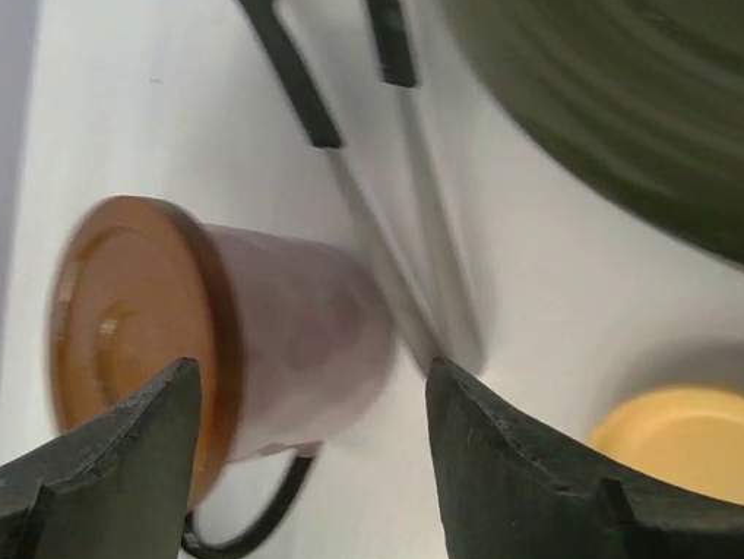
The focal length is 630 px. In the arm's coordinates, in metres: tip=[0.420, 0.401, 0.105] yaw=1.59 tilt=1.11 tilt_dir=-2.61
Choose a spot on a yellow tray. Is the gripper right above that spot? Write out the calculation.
Yellow tray: at (722, 444)
Spot straight below the gripper: (507, 347)
Offset right in the picture: about 0.066 m
Offset up in the picture: about -0.023 m
Picture right, in the arm's axes = (cos(yaw), sin(yaw)) = (cos(1.59), sin(1.59)) = (-0.019, 1.000)
Picture up, in the arm's axes = (-sin(yaw), cos(yaw)) = (-1.000, -0.019)
Move = offset right * picture right + offset up * picture up = 0.066 * (-0.019, 1.000) + (-0.023) * (-1.000, -0.019) = (0.022, 0.066) m
Goal = tip + move = (0.420, 0.401) + (0.022, 0.066) = (0.442, 0.467) m
Length of the move = sqrt(0.022^2 + 0.066^2) = 0.070 m
Lined up (within 0.02 m)? 0.070 >= 0.02, so no
